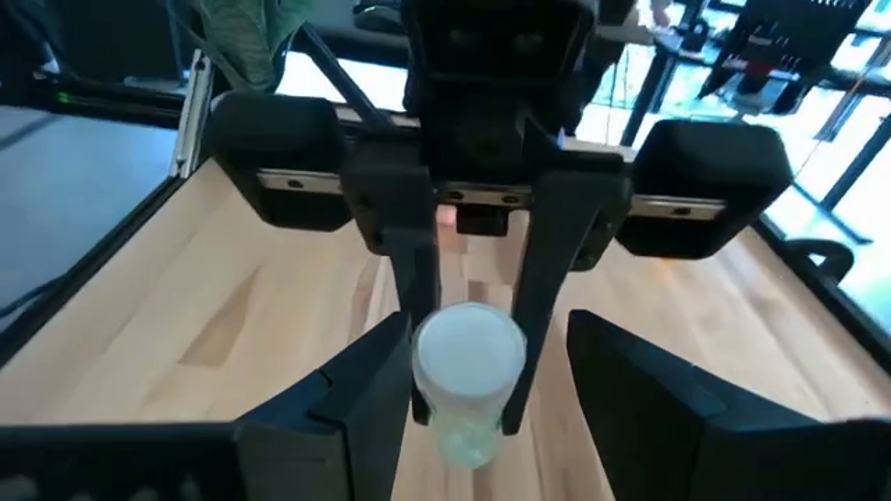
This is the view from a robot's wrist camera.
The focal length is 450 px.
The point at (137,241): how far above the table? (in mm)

0mm

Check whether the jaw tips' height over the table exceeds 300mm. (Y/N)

N

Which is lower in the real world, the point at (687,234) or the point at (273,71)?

the point at (273,71)

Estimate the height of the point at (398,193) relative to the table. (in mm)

211mm

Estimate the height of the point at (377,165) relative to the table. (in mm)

218mm

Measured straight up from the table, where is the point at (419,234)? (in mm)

200mm

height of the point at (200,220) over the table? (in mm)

0mm

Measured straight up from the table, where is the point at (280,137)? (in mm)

217mm

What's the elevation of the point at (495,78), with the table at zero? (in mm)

242mm

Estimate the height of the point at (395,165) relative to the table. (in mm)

219mm

